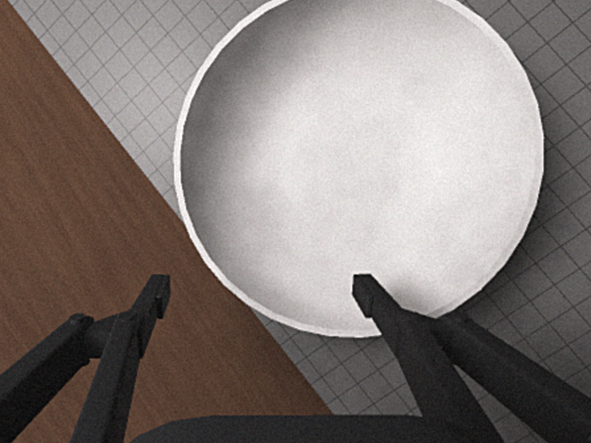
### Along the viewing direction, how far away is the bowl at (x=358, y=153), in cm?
Around 22.0 cm.

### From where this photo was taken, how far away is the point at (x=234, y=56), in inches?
Roughly 7.4 in from the viewpoint.

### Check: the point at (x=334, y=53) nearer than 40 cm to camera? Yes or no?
Yes

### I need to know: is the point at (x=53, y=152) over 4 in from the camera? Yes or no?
Yes

